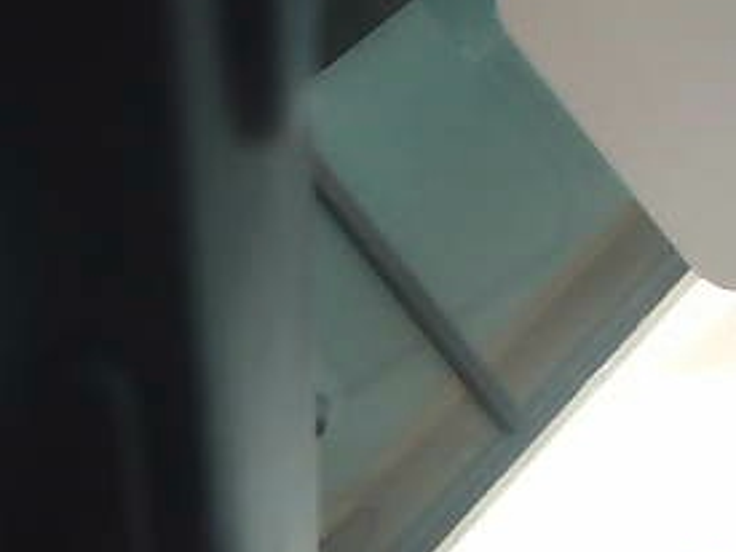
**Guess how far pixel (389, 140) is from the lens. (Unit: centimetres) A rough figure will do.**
~340 centimetres

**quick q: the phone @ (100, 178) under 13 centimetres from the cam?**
yes

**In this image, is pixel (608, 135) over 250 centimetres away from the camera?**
no

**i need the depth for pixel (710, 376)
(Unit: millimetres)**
~988 millimetres

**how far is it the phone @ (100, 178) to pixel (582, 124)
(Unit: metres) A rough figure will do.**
~1.02 metres

